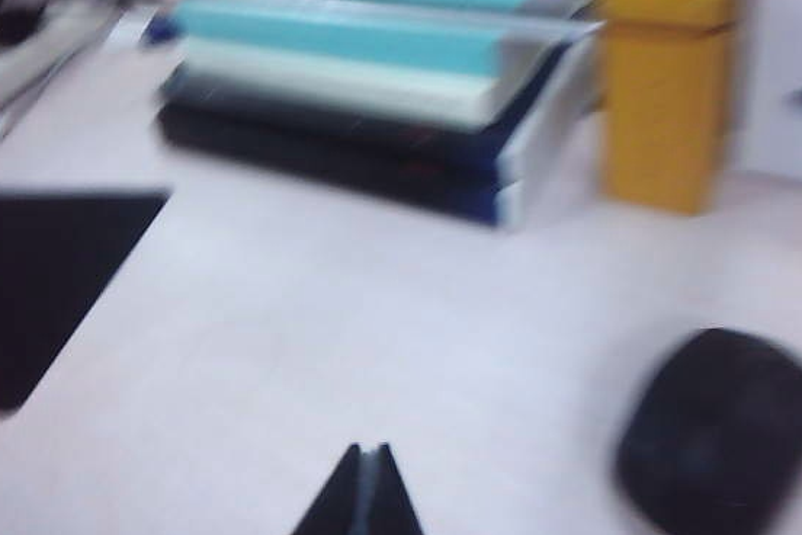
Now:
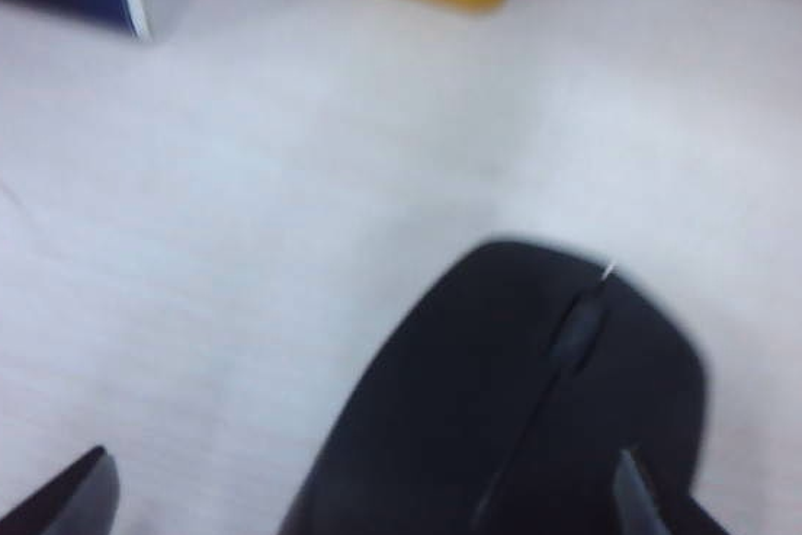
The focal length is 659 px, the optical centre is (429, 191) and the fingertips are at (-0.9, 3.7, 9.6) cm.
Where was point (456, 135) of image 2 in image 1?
[679, 278]
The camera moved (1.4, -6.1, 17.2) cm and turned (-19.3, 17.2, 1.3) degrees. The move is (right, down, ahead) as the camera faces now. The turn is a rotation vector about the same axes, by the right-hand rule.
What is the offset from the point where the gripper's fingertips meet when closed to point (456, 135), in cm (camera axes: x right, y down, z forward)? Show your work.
In image 1: (679, 278)
Lens distortion: small
Corrected for the turn = (679, 278) rotated by (19.3, -17.2, -1.3) degrees = (470, 50)
Disparity in y = 50 − 135 = -85 px
Pixels from centre = 50 − 191 = -141 px
Depth = (focal length × move down − pixels from centre × move ahead) / disparity = (659 × (-6.1) − (-141) × 17.2) / (-85) = (-4019.9 − (-2425.2)) / (-85) = -1594.7 / (-85) = 18.8 cm
Right of the camera = (x − centre x) × depth / focal length = (456 − 429) × 18.8 / 659 = 0.8 cm
Down from the camera = (y − centre y) × depth / focal length = (135 − 191) × 18.8 / 659 = -1.6 cm
From the fingertips = (right, down, depth) − fingertips = (0.8, -1.6, 18.8) − (-0.9, 3.7, 9.6) = (1.7, -5.3, 9.2) cm
Between the fingers? no
